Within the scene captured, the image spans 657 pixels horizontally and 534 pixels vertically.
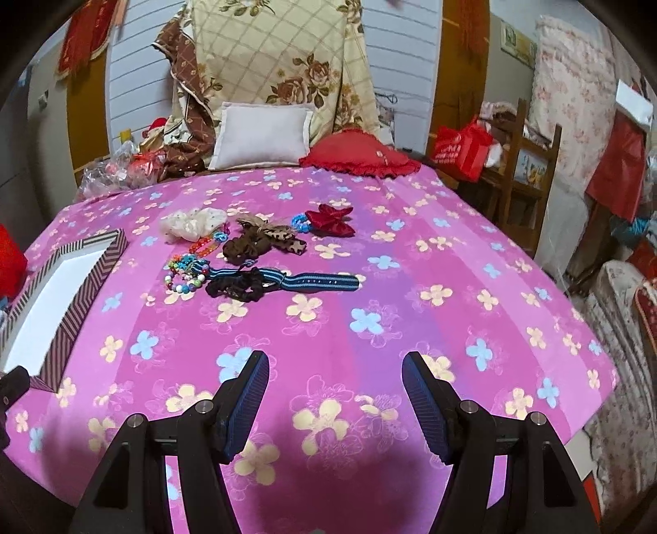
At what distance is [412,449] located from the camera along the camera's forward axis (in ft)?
0.55

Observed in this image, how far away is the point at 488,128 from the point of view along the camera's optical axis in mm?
861

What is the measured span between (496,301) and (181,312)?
42.1 centimetres

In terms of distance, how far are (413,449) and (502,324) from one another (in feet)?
0.69

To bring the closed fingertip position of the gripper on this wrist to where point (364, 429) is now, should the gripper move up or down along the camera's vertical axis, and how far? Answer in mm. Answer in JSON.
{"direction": "down", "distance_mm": 75}

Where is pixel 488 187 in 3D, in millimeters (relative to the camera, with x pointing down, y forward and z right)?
(-489, 955, 745)

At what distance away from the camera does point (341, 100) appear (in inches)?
34.23

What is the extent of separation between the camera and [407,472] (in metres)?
0.15

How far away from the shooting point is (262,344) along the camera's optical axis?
241 mm

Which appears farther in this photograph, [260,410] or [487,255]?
[487,255]

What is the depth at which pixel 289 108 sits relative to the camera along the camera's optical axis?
915 millimetres

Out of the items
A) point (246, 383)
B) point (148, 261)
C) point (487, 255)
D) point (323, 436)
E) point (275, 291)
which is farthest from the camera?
point (487, 255)

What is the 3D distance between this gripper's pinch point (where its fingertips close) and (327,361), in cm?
10.7

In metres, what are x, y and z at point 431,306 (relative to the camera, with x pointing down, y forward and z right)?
(0.019, 0.296, 0.125)

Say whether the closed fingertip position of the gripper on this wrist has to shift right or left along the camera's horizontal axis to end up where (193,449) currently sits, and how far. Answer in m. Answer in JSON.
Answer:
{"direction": "left", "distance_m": 0.038}

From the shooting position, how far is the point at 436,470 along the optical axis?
152 mm

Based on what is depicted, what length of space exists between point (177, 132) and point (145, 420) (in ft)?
3.94

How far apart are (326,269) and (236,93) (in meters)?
1.07

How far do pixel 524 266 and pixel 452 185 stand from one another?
80.6 cm

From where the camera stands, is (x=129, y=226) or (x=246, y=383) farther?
(x=129, y=226)

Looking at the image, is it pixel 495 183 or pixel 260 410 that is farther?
pixel 495 183

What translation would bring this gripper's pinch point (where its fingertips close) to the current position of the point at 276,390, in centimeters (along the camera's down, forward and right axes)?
(5.0, 7.5, -4.8)

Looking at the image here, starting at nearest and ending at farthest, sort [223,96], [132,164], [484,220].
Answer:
[484,220] < [132,164] < [223,96]

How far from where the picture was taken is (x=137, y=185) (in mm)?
710

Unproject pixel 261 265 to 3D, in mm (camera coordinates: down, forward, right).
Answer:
(-35, 338, -96)

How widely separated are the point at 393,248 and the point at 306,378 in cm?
25.9

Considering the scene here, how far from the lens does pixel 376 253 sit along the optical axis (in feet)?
1.24
